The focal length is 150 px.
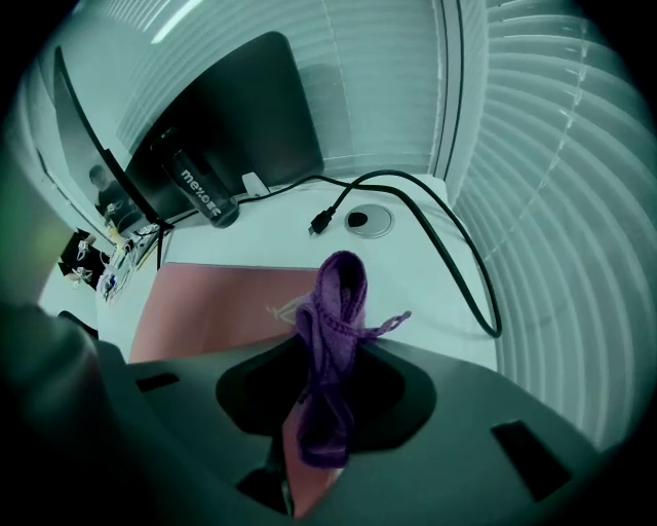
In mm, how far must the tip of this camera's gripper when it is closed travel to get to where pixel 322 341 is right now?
24

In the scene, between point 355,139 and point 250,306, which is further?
point 355,139

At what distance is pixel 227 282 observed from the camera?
0.647ft

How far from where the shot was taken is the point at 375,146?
23.2 centimetres

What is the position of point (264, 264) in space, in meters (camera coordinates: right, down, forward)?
(-0.087, 0.006, 0.202)

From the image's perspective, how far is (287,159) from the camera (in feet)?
0.76

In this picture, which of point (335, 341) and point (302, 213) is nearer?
point (335, 341)

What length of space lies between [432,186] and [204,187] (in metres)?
0.38

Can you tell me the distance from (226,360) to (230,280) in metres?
0.17

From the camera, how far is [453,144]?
181 mm

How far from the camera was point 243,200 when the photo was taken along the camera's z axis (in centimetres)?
30.7

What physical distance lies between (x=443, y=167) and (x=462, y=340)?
284 millimetres

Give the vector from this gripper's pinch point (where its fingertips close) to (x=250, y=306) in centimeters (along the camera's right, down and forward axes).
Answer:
(-8.5, 0.2, 6.2)

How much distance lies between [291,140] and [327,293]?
0.792ft

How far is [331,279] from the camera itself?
0.09 metres

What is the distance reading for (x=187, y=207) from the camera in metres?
0.36

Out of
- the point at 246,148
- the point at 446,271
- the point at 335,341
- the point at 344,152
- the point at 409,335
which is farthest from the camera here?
the point at 344,152

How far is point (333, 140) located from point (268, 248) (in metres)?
0.22

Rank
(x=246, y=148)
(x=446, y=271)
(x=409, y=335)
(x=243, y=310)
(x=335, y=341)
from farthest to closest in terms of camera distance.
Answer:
(x=246, y=148) → (x=243, y=310) → (x=446, y=271) → (x=409, y=335) → (x=335, y=341)

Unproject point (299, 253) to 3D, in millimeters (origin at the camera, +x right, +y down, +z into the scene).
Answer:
(-38, -9, 199)

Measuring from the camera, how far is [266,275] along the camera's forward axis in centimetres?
18.8

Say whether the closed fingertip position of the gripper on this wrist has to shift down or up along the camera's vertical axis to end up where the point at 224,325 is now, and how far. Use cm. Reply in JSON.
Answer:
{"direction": "down", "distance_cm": 2.7}

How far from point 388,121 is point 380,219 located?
0.556ft

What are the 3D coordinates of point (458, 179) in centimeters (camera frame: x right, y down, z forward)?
(23.2, -14.5, 21.2)

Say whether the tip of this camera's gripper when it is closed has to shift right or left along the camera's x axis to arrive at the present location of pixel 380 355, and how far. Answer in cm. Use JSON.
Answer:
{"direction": "right", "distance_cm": 3.2}

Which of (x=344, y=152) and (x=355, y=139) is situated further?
(x=344, y=152)

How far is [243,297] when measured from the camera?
0.582 feet
